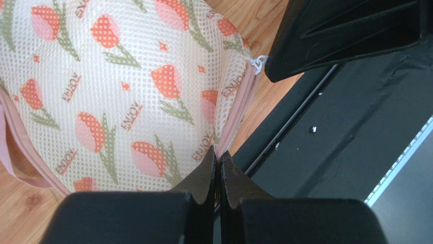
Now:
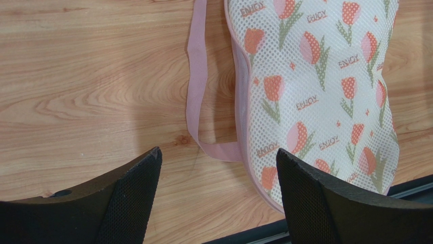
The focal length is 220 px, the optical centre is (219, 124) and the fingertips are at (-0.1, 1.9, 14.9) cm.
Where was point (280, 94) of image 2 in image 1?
[41, 97]
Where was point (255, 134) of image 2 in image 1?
[42, 153]
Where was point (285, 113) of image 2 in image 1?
[56, 114]
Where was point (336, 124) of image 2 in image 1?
[122, 88]
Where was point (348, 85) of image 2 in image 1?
[103, 30]
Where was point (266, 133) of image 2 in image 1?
[52, 146]
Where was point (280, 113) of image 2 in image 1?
[52, 117]
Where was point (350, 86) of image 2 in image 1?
[106, 29]
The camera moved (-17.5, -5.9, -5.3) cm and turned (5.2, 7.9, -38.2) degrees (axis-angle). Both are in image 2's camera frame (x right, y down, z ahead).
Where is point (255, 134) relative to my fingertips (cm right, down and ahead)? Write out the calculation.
Match in image 1: (42, 153)
Lens distortion: small
Without the rotation = (42, 153) rotated by (-5.2, -7.9, 38.2) degrees = (6, 36)
Shift in x = 6 - 255 = -249 px
Pixels from centre = 6 - 219 = -213 px
Depth = (focal length × move right - pixels from centre × move ahead) / shift = (220 × (-17.5) - (-213) × (-5.3)) / (-249) = (-3850 - 1128.9) / (-249) = -4978.9 / (-249) = 20.0 cm
Right of the camera = (x - centre x) × depth / focal length = (255 - 219) × 20.0 / 220 = 3.3 cm
Down from the camera = (y - centre y) × depth / focal length = (134 - 124) × 20.0 / 220 = 0.9 cm
Offset = (right, down, depth) - fingertips = (3.3, 0.9, 20.0) - (-0.1, 1.9, 14.9) = (3.4, -1.0, 5.1) cm
Between the fingers? no
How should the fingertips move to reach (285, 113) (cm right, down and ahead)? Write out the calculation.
Match in image 1: (56, 114)
Lens distortion: small
Without the rotation = (56, 114) rotated by (-5.2, -7.9, 38.2) degrees = (51, 15)
Shift in x = 51 - 285 = -234 px
Pixels from centre = 51 - 219 = -168 px
Depth = (focal length × move right - pixels from centre × move ahead) / shift = (220 × (-17.5) - (-168) × (-5.3)) / (-234) = (-3850 - 890.4) / (-234) = -4740.4 / (-234) = 20.3 cm
Right of the camera = (x - centre x) × depth / focal length = (285 - 219) × 20.3 / 220 = 6.1 cm
Down from the camera = (y - centre y) × depth / focal length = (113 - 124) × 20.3 / 220 = -1.0 cm
Offset = (right, down, depth) - fingertips = (6.1, -1.0, 20.3) - (-0.1, 1.9, 14.9) = (6.2, -2.9, 5.4) cm
Between the fingers? no
